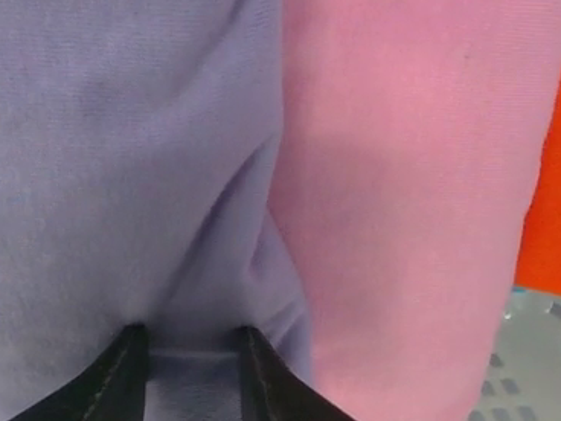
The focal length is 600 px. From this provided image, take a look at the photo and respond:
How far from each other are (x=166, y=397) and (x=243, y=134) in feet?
0.225

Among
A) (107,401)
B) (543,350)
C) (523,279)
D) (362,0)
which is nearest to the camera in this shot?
(107,401)

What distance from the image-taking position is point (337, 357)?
16.2cm

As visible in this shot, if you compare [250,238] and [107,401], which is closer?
[107,401]

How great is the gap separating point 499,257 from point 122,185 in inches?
3.83

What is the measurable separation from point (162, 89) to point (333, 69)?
38 mm

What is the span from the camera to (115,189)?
114 mm

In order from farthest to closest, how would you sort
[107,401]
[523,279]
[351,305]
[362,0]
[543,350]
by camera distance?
[543,350] → [523,279] → [351,305] → [362,0] → [107,401]

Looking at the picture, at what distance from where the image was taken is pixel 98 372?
10.6 centimetres

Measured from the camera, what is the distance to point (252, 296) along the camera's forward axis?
137 mm

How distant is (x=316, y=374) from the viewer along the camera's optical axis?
0.163 meters

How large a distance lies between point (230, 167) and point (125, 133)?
0.073ft

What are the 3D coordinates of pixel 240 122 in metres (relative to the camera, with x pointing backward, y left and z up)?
(-0.118, 0.008, 0.017)

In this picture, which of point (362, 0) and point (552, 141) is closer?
point (362, 0)

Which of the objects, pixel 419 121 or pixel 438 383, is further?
pixel 438 383

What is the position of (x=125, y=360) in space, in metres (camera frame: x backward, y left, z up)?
(-0.114, 0.031, -0.030)

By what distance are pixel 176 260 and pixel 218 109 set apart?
0.034 metres

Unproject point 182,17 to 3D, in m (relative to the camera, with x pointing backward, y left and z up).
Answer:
(-0.106, 0.017, 0.033)

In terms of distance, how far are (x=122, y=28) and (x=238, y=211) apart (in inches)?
1.70

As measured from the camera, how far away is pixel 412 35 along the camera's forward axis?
0.419 ft

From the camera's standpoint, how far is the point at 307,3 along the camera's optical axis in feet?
0.401

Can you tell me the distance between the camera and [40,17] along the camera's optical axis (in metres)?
0.101

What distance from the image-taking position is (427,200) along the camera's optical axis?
14.5cm
